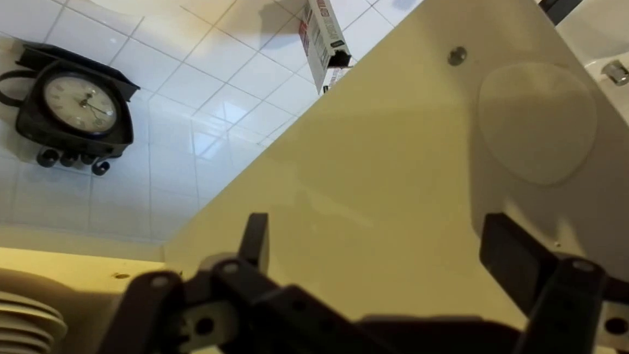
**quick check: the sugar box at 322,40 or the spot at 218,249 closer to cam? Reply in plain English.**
The spot at 218,249.

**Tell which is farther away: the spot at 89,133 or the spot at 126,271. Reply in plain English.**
The spot at 89,133 is the more distant one.

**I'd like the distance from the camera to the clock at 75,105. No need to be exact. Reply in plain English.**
The depth is 69 centimetres.

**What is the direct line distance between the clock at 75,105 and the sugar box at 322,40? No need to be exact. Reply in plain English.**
Best guess: 45 centimetres.

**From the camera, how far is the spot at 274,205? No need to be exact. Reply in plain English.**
Approximately 28 centimetres.

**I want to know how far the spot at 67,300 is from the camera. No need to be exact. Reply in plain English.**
The camera is 43 centimetres from the spot at 67,300.

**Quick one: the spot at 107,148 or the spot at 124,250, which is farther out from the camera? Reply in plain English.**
The spot at 107,148, I'd say.

